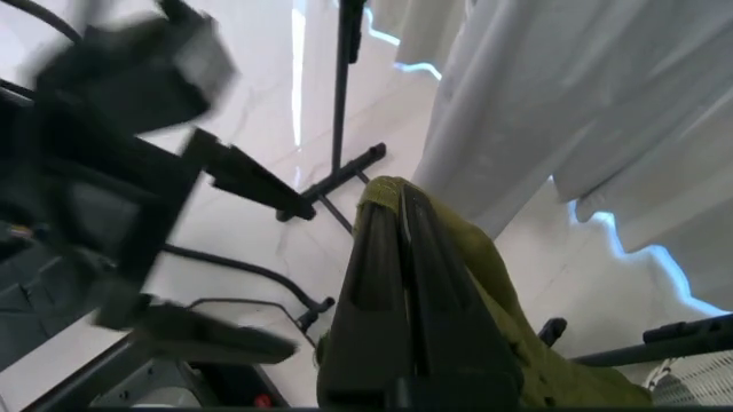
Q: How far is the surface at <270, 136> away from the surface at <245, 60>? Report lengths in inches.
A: My estimate is 14.3 in.
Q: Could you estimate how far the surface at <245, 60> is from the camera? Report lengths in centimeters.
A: About 133.3 cm.
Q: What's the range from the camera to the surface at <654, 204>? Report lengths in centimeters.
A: 99.2 cm.
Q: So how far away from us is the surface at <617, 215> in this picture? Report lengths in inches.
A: Roughly 43.5 in from the viewpoint.
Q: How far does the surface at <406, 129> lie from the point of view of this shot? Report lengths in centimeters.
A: The surface at <406, 129> sits about 126.1 cm away.
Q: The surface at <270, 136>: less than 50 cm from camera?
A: No.
